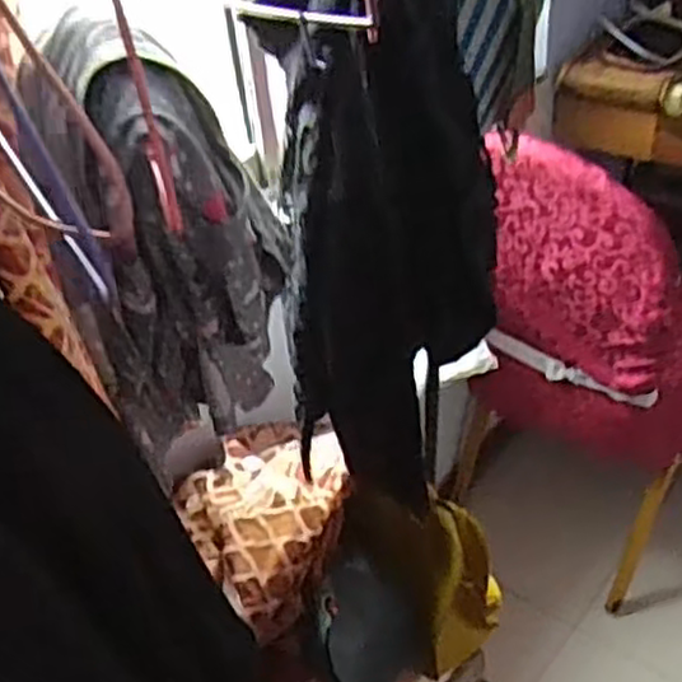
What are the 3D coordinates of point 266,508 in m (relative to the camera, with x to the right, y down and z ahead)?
(-0.089, 0.200, 1.042)

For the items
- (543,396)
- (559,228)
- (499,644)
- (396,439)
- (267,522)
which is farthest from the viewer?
(499,644)

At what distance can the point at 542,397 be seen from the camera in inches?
62.45

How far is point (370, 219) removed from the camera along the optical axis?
70.3 centimetres

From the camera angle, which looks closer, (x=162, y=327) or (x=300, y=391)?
(x=162, y=327)

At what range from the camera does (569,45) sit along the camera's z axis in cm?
170.5

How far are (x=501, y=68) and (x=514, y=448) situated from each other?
3.174 feet

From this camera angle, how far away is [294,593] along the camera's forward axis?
101.4 centimetres

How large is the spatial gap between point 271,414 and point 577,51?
98.1 centimetres

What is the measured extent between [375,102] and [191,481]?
23.88 inches

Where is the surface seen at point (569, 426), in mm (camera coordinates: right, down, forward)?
(422, 159, 1595)

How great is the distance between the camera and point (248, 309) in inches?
24.58

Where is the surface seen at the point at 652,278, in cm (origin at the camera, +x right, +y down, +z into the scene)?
(43.9, -8.9, 122.5)

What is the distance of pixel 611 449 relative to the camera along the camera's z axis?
1.568m

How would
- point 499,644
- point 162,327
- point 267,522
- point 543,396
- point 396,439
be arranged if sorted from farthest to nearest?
point 499,644
point 543,396
point 267,522
point 396,439
point 162,327

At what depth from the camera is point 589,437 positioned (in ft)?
5.183

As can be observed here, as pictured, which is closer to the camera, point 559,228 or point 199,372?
point 199,372

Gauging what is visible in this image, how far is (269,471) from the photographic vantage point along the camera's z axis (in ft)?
3.556

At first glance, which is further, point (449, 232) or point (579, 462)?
point (579, 462)

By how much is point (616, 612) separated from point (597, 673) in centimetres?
12.7

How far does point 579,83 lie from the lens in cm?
168.2

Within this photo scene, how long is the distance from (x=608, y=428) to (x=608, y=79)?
65.2 centimetres

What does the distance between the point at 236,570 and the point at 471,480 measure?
2.987ft
